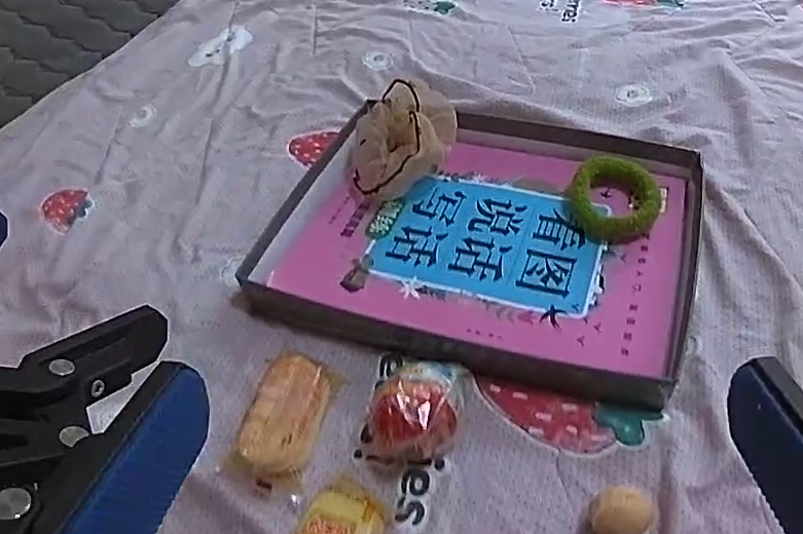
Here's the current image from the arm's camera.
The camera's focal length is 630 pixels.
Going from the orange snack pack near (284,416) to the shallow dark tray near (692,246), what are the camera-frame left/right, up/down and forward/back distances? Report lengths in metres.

right: 0.269 metres; up: 0.087 metres; forward: 0.107 metres

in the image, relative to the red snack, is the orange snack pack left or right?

left

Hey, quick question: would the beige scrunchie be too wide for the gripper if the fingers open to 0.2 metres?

nope

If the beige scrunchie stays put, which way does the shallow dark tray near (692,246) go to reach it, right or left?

left

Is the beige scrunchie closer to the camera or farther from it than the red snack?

farther

